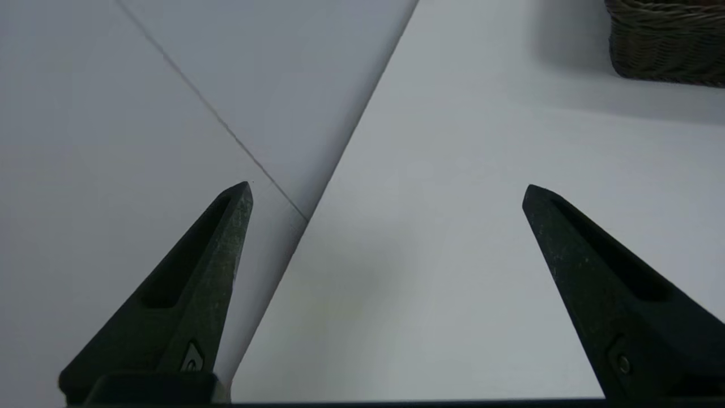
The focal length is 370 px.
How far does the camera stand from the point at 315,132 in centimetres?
39.0

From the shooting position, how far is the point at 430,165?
38.9 cm

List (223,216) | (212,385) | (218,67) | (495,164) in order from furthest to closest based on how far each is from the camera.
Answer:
(495,164) → (218,67) → (223,216) → (212,385)

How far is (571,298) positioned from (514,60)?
1.322ft

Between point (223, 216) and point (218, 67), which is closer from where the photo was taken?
point (223, 216)

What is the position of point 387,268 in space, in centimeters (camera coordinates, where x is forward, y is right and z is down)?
(34.6, 2.4, 5.8)

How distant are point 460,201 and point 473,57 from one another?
0.665ft

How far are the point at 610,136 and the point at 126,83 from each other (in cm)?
40.3

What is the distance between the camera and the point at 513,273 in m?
0.314

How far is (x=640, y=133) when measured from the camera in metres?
0.344

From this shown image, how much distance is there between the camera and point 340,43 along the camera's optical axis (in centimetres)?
38.5

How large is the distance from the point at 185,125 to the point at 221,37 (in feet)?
0.218

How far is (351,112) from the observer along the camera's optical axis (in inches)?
17.63

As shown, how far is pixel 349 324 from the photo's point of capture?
0.330 m

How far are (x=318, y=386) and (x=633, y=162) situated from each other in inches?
13.69

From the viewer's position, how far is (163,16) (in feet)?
0.707

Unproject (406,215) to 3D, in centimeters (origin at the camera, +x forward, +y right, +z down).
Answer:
(36.8, 4.5, 0.9)

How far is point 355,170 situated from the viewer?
411mm

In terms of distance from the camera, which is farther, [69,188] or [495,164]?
[495,164]

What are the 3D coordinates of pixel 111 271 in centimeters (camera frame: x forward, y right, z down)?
(23.1, -15.9, 4.1)

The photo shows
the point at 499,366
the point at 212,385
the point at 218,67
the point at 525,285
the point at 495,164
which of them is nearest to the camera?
the point at 212,385

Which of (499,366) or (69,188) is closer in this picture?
(69,188)

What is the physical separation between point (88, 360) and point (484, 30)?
0.516 meters
